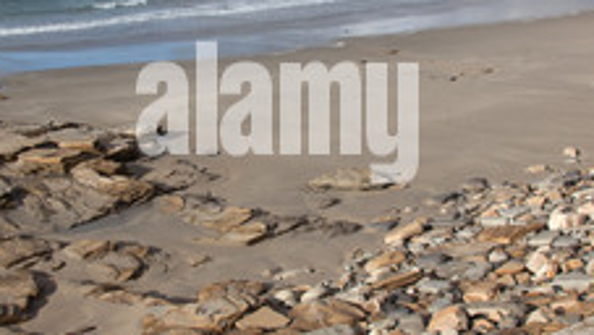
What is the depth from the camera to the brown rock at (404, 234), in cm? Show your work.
Opposite edges: (384, 243), (423, 222)
Actual size across the line of sight: about 37.4 cm
Apparent size = sqrt((423 - 384)^2 + (243 - 222)^2) = 44 px
Focal length: about 740 px
Distance from the camera = focal length * actual size / apparent size = 740 * 37.4 / 44 = 629.0 cm
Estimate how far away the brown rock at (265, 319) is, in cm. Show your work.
Opposite edges: (236, 321), (289, 321)
Actual size across the line of sight: about 34.9 cm
Apparent size = 289 - 236 = 53 px
Distance from the camera = focal length * actual size / apparent size = 740 * 34.9 / 53 = 487.3 cm
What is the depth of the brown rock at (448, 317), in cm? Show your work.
Opposite edges: (428, 323), (468, 319)
Actual size across the line of sight: about 23.9 cm
Apparent size = sqrt((468 - 428)^2 + (323 - 319)^2) = 40 px
Distance from the camera = focal length * actual size / apparent size = 740 * 23.9 / 40 = 442.1 cm
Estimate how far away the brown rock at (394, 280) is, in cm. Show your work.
Opposite edges: (370, 286), (424, 274)
Actual size across the line of sight: about 39.3 cm
Apparent size = sqrt((424 - 370)^2 + (286 - 274)^2) = 55 px
Distance from the camera = focal length * actual size / apparent size = 740 * 39.3 / 55 = 528.8 cm
